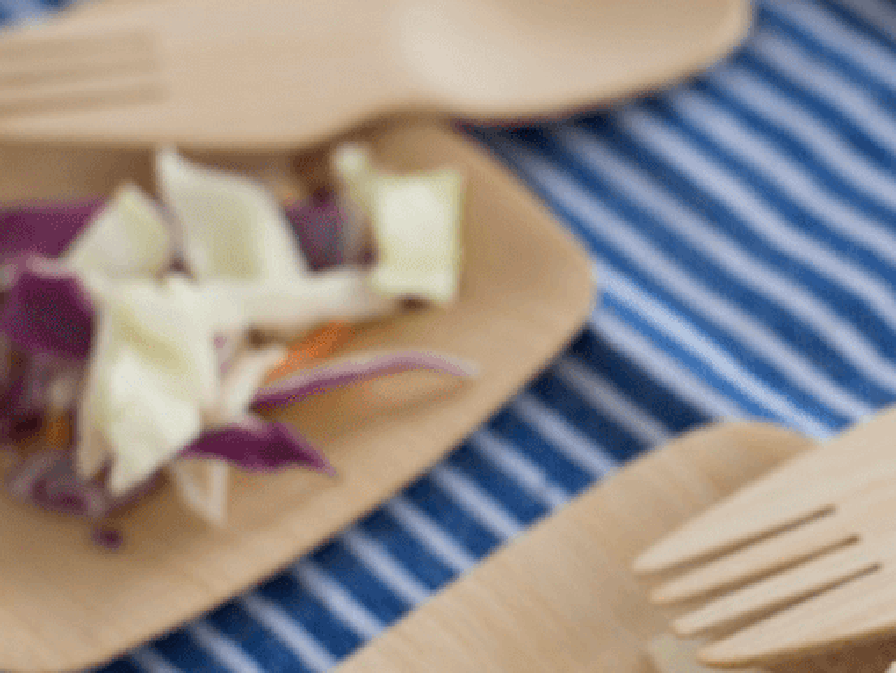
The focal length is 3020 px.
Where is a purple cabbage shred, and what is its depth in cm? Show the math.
Pixel: (260, 447)
Edges: (190, 443), (334, 468)
Size in the image = √((334 - 190)² + (468 - 443)²) = 146 px
Physical size ≈ 1.8 cm
Depth = focal length × physical size / size in the image = 3020 × 1.8 / 146 = 37.2 cm
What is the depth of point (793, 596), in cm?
34.6
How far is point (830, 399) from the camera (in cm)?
39.2
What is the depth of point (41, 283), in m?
0.376
